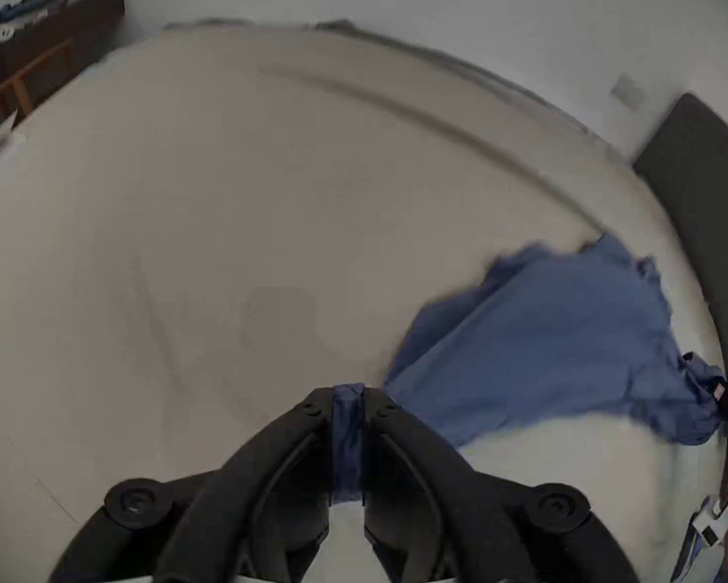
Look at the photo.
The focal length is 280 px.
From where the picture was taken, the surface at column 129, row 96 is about 26.8 centimetres away.
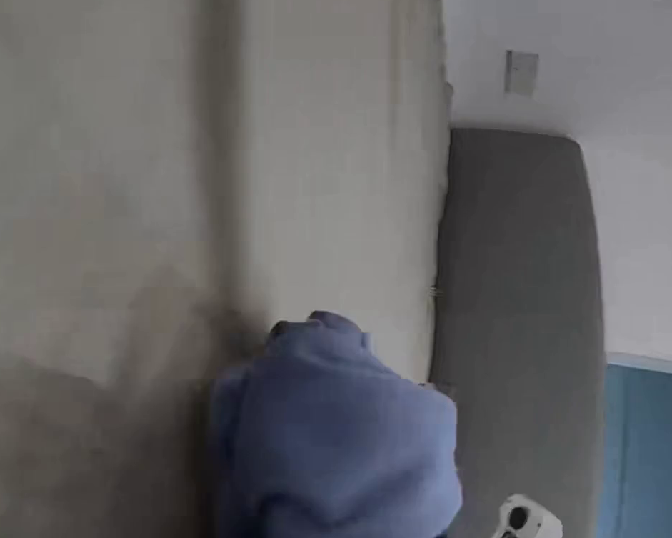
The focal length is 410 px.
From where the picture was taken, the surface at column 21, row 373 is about 7.4 centimetres away.
